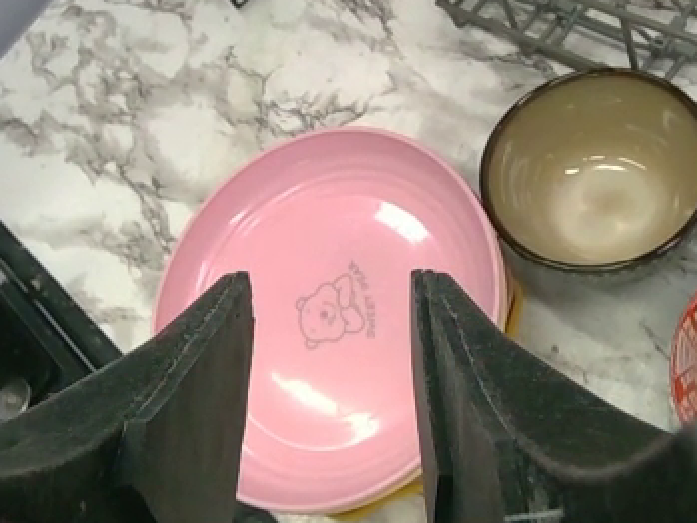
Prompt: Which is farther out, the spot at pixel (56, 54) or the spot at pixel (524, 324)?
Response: The spot at pixel (56, 54).

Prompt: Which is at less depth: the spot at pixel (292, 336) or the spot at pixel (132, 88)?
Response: The spot at pixel (292, 336).

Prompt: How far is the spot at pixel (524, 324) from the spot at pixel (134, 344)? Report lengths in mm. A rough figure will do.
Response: 260mm.

